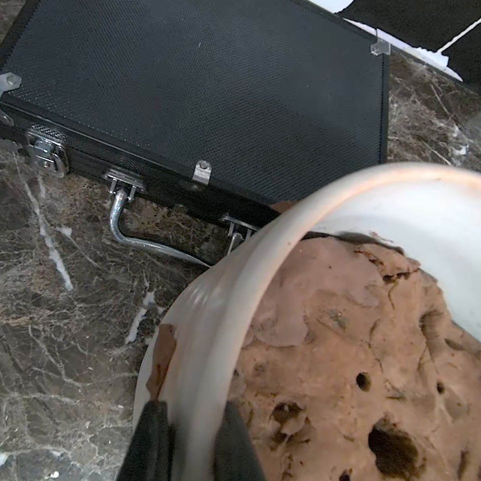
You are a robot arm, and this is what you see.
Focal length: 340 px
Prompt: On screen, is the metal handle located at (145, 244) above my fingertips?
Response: Yes.

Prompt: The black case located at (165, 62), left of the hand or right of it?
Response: Left.

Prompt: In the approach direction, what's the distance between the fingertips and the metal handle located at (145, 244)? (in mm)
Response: About 163 millimetres.

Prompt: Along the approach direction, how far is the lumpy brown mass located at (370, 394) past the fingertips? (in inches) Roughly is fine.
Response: About 1 inch.

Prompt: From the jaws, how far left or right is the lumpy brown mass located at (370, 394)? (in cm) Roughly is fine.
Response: Right: 7 centimetres.

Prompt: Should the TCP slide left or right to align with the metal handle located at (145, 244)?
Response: Left.

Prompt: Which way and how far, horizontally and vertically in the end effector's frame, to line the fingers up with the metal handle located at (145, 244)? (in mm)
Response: The gripper should go 35 millimetres to the left and 40 millimetres down.

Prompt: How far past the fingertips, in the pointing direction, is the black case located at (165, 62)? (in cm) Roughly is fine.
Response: About 21 centimetres.

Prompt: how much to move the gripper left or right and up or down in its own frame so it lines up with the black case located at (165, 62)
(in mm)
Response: To line the gripper up with the black case located at (165, 62) in its own frame, it should move 19 millimetres to the left and 78 millimetres up.

